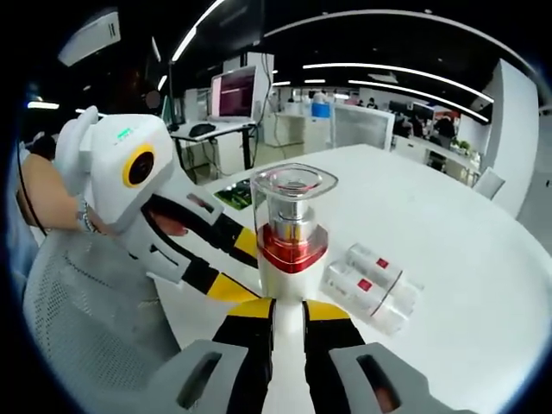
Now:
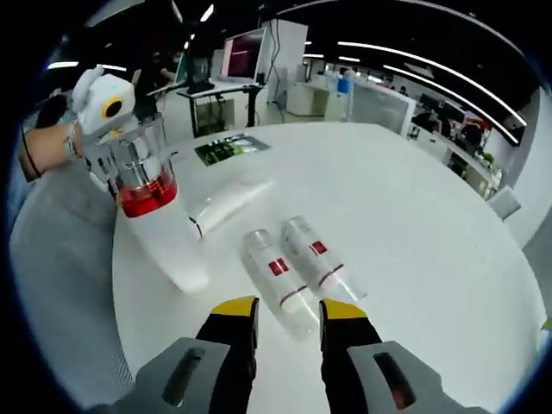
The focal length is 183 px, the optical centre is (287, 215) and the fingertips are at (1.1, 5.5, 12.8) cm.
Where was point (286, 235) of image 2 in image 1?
[352, 261]
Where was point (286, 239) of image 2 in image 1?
[353, 264]
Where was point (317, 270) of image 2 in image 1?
[387, 280]
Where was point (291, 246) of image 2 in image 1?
[360, 268]
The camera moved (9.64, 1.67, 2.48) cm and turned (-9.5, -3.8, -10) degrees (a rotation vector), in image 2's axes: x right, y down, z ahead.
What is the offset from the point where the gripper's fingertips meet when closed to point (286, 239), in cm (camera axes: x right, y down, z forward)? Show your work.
Match in image 1: (353, 264)
Lens distortion: small
Corrected for the turn = (353, 264) rotated by (9.5, 3.8, 10) degrees = (358, 245)
Parallax in x = 358 - 286 = 72 px
Pixels from centre = 358 - 287 = 71 px
Depth = (focal length * move right - pixels from centre * move ahead) / parallax = (183 * 9.64 - 71 * 2.48) / 72 = (1764.12 - 176.08) / 72 = 1588.04 / 72 = 22.1 cm
Right of the camera = (x - centre x) * depth / focal length = (286 - 287) * 22.1 / 183 = -0.1 cm
Down from the camera = (y - centre y) * depth / focal length = (239 - 215) * 22.1 / 183 = 2.9 cm
Offset = (right, down, depth) - fingertips = (-0.1, 2.9, 22.1) - (1.1, 5.5, 12.8) = (-1.2, -2.6, 9.3) cm
Between the fingers? no
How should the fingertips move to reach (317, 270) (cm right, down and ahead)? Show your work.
Match in image 1: (387, 280)
Lens distortion: too large to triangulate
Depth ≈ 17.6 cm
Right of the camera ≈ 3.1 cm
Down from the camera ≈ 5.5 cm
Offset = (right, down, depth) - fingertips = (3.1, 5.5, 17.6) - (1.1, 5.5, 12.8) = (2.0, 0.0, 4.8) cm
Between the fingers? no
